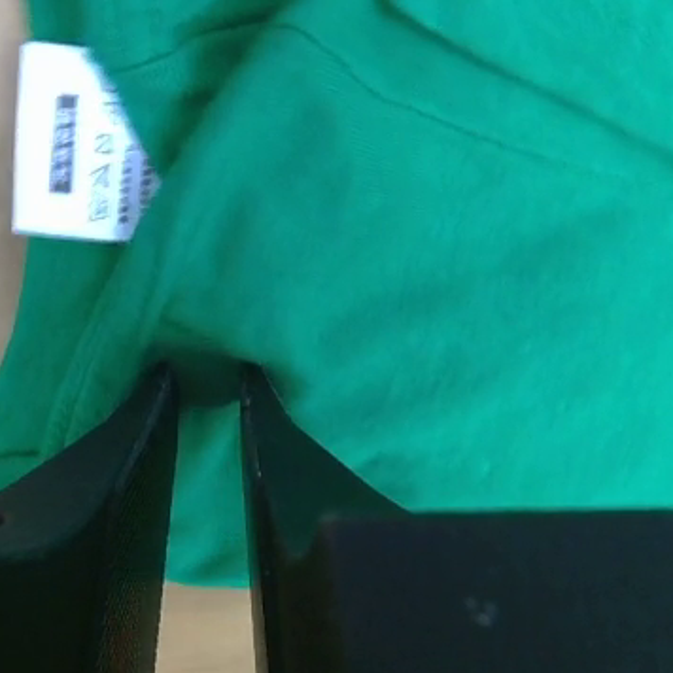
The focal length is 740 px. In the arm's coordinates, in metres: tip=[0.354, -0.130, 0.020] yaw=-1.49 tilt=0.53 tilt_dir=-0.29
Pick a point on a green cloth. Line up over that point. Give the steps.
Green cloth: pixel (481, 95)
Going straight down, the gripper lands at: (203, 382)
Gap right in the image ≈ 0.051 m
Gap up in the image ≈ 0.056 m
Image right, in the arm's axes = (cos(yaw), sin(yaw)) = (cos(-1.49), sin(-1.49)) = (0.081, -0.997)
Image up, in the arm's axes = (-sin(yaw), cos(yaw)) = (0.997, 0.081)
Move = gap right × image right + gap up × image up = 0.051 × (0.081, -0.997) + 0.056 × (0.997, 0.081) = (0.060, -0.046) m
Target = tip + move = (0.354, -0.130) + (0.060, -0.046) = (0.414, -0.176) m
Distance to move = √(0.060² + (-0.046)²) = 0.076 m
Lined up before the move (within 0.02 m)? 0.076 ≥ 0.02, so no
